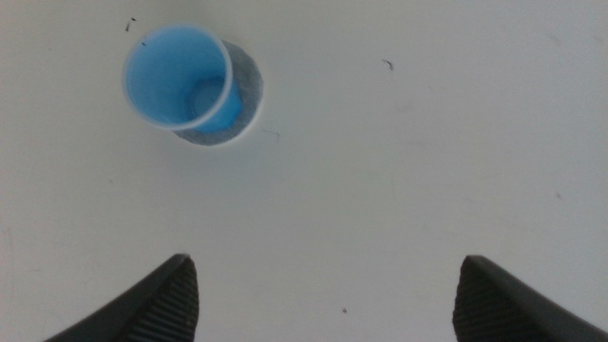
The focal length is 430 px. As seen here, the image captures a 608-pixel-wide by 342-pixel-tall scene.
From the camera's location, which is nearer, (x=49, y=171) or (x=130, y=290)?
(x=130, y=290)

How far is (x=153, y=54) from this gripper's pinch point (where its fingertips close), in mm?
235

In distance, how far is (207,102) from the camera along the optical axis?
354 millimetres

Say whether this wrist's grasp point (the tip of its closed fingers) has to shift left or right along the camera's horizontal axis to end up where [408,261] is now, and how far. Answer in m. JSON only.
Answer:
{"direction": "right", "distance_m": 0.077}

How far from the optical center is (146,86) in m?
0.302

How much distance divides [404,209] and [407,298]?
7.0 centimetres

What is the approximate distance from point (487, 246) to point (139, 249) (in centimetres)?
27.8

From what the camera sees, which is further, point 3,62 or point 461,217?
point 3,62

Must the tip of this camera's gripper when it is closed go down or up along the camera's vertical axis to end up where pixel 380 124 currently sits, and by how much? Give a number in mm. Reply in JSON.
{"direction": "up", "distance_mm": 69}

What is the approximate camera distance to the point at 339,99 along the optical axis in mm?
363

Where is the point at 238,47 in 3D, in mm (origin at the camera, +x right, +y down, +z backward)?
(-56, -106, -370)

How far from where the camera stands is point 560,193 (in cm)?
33.4

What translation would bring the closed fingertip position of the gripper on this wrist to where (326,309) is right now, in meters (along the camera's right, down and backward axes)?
(0.011, 0.081, -0.229)

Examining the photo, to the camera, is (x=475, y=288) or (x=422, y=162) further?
(x=422, y=162)

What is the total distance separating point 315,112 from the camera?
365 mm

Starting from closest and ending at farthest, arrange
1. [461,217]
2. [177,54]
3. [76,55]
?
[177,54], [461,217], [76,55]

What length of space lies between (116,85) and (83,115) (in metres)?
0.038

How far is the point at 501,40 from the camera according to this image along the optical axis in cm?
35.3

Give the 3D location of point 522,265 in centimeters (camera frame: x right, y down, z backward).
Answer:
(16.8, 7.3, -33.2)

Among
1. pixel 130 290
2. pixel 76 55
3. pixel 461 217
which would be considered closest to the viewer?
pixel 130 290

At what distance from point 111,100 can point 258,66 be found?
0.128 m

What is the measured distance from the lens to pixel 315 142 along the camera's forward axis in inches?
14.26

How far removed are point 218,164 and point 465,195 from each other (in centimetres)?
20.5

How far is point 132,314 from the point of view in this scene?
8.3 cm

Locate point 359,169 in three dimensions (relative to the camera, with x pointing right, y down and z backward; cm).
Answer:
(4.6, 0.0, -35.6)

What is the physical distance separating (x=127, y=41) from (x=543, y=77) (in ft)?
1.127

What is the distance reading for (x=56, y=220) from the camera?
0.364 m
